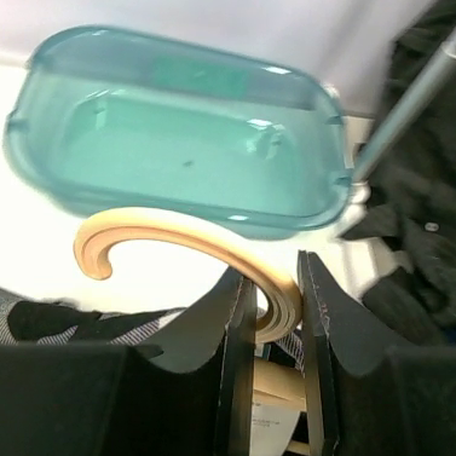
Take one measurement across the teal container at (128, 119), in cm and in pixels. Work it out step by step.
Physical size ~ 36.3 cm
Edges: (14, 110), (343, 154)
Apparent size = sqrt((343 - 14)**2 + (154 - 110)**2) = 332 px
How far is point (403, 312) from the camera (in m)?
0.497
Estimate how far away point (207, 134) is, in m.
0.630
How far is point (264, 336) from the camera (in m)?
0.134
